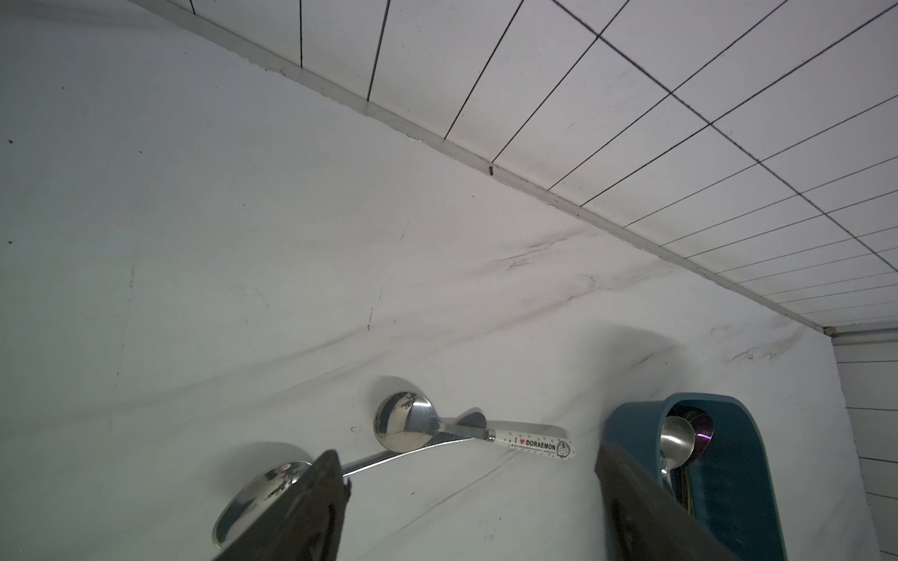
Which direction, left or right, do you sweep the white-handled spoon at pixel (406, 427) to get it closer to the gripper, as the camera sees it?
right
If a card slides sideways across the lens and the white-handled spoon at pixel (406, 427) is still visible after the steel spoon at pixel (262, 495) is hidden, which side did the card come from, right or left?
left
